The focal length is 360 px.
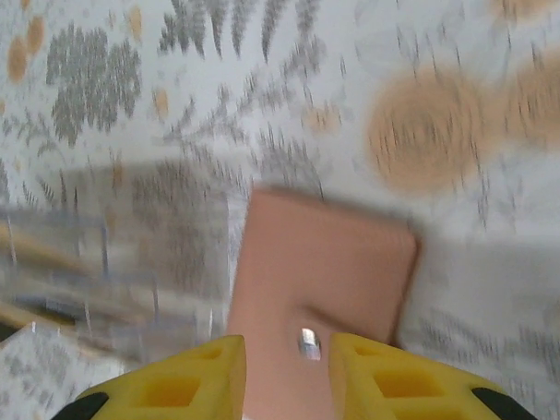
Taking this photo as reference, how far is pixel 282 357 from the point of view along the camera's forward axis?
0.157 m

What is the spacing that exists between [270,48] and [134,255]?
6.15 inches

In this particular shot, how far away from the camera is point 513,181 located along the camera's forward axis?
117 mm

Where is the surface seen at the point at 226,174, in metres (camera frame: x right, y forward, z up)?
(-0.028, 0.189, 0.018)

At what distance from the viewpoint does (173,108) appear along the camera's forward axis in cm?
20.9

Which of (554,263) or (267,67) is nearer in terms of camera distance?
(554,263)

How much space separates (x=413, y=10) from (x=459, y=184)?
2.62 inches

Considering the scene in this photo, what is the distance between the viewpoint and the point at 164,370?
7.2cm

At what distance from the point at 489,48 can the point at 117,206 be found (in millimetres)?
228

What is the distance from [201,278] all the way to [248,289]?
4.9 cm

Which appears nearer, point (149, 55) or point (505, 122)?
point (505, 122)

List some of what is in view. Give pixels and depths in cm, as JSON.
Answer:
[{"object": "card holder", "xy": [327, 270], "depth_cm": 14.1}]

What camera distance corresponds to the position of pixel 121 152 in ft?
0.792

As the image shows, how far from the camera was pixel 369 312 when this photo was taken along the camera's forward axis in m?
0.132

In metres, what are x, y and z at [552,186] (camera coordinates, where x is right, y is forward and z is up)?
(0.086, 0.112, 0.007)

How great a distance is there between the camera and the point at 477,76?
0.400 ft

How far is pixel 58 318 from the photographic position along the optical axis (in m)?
0.144

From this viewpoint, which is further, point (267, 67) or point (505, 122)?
point (267, 67)
